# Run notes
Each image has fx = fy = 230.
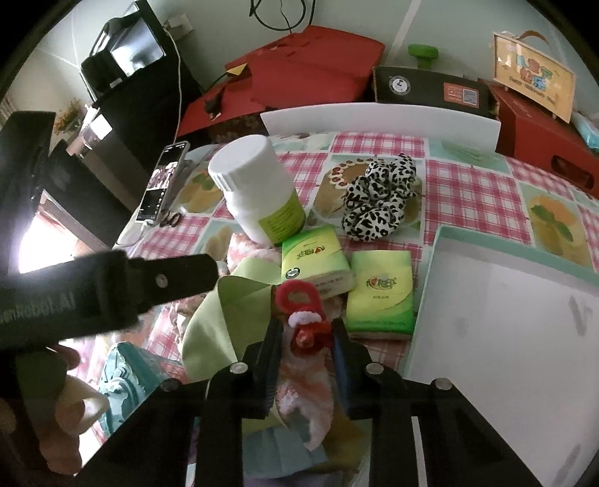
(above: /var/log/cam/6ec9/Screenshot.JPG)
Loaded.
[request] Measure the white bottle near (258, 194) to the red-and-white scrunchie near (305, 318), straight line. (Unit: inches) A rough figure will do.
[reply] About 4in.
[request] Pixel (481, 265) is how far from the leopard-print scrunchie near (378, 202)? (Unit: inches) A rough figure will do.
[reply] About 4in.
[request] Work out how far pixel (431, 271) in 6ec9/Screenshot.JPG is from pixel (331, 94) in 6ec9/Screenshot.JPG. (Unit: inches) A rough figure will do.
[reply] About 12in.
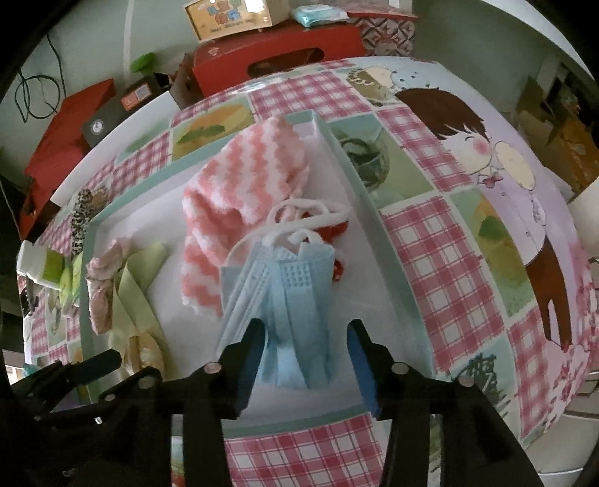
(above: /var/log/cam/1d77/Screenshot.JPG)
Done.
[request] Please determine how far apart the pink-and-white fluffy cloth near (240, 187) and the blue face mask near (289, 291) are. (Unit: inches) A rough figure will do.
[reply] About 3in.
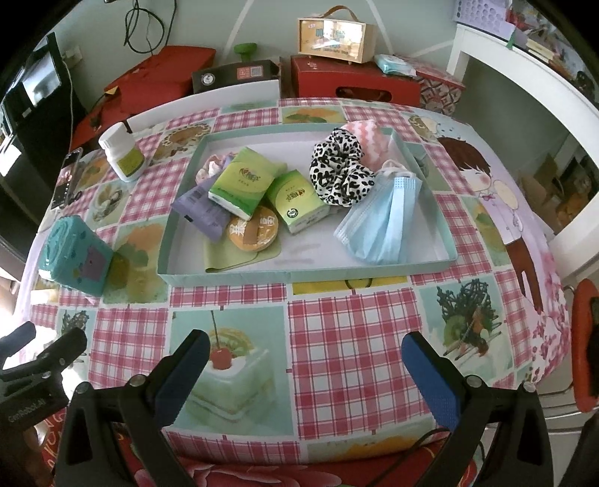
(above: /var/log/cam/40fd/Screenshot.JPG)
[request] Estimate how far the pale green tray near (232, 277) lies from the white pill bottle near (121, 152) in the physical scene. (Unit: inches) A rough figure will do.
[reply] About 11in.
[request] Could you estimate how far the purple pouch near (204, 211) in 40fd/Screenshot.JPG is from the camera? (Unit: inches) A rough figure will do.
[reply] About 8in.
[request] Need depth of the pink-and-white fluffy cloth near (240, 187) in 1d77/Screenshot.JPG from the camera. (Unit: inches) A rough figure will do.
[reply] About 5in.
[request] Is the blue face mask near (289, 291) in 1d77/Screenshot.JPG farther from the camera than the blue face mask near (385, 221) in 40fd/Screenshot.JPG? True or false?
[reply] False.
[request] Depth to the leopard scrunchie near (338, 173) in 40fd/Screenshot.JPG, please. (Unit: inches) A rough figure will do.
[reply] About 8in.
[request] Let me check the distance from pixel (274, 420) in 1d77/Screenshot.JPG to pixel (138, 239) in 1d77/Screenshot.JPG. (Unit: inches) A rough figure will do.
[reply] About 8in.
